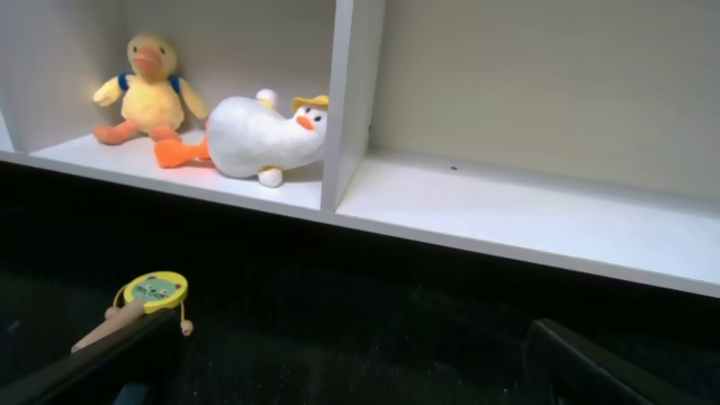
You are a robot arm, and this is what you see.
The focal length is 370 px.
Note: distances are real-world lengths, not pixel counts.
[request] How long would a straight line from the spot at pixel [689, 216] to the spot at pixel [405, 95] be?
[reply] 344 mm.
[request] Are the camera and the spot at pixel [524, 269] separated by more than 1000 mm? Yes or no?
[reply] No.
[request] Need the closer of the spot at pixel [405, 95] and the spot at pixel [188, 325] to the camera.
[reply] The spot at pixel [188, 325].
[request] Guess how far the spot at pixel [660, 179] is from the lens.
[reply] 454 mm.
